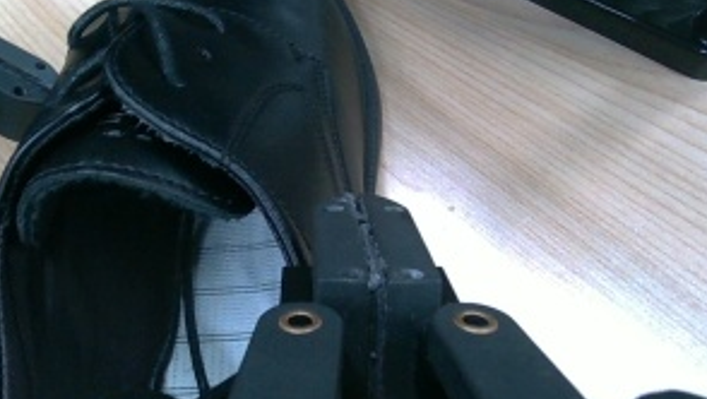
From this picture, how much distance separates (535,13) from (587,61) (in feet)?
0.100

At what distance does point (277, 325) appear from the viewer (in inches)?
2.80

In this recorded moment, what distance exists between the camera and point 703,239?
0.174 m

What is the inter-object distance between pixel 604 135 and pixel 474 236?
5.9cm

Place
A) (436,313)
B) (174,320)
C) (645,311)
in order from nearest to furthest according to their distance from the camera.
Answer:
(436,313)
(645,311)
(174,320)

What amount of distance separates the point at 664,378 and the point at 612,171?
68 millimetres

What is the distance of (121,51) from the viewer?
11.2 cm

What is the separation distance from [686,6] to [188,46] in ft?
0.575

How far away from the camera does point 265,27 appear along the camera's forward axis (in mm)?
163

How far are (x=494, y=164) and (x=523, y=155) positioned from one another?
0.035 ft

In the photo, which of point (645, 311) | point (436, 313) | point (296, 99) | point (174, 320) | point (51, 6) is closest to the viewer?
point (436, 313)

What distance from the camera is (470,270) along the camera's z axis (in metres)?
0.182

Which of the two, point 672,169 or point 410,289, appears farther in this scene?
point 672,169

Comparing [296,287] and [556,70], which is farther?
[556,70]

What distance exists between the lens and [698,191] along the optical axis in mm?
180

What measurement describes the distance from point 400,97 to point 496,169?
4.9cm

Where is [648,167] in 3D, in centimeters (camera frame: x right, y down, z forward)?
(10.0, -1.1, 18.6)

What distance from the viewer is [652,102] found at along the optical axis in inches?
7.68

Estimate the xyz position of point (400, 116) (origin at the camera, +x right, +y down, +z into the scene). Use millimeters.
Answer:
(18, -33, 211)

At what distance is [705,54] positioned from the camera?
0.189m

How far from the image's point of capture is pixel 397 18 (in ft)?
0.756

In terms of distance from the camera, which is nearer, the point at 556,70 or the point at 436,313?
the point at 436,313

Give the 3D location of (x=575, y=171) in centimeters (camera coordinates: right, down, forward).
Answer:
(7.8, -1.0, 19.0)
